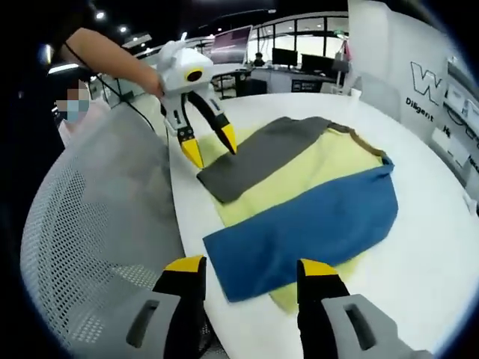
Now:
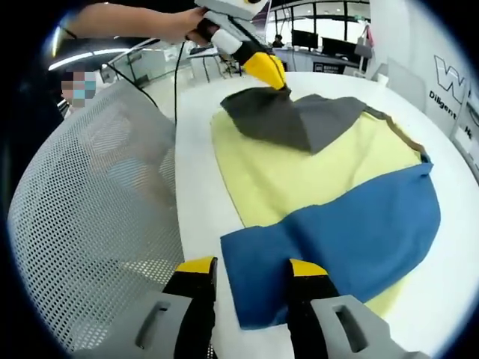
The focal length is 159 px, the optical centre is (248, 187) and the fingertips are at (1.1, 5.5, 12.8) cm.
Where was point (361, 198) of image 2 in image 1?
[316, 197]
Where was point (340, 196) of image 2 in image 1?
[296, 196]
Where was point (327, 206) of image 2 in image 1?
[285, 205]
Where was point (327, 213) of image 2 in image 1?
[286, 210]
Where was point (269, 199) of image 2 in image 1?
[243, 203]
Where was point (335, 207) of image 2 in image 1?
[293, 205]
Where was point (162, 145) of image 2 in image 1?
[157, 161]
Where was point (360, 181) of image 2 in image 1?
[315, 184]
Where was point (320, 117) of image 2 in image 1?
[287, 136]
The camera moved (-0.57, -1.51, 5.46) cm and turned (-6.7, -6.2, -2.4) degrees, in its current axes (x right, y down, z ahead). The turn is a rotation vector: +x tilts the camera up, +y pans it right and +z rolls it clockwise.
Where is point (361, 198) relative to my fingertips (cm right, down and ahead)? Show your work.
Same point in image 1: (316, 197)
Lens distortion: too large to triangulate
Depth ≈ 13.3 cm
Right of the camera ≈ 11.7 cm
Down from the camera ≈ 1.2 cm
Offset = (right, down, depth) - fingertips = (11.7, 1.2, 13.3) - (1.1, 5.5, 12.8) = (10.6, -4.3, 0.5) cm
If I closed now, would that point be between the fingertips? no
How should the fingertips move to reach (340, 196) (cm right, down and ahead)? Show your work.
Same point in image 1: (296, 196)
Lens distortion: too large to triangulate
Depth ≈ 14.1 cm
Right of the camera ≈ 9.4 cm
Down from the camera ≈ 0.9 cm
Offset = (right, down, depth) - fingertips = (9.4, 0.9, 14.1) - (1.1, 5.5, 12.8) = (8.3, -4.6, 1.3) cm
If I closed now, would that point be between the fingertips? no
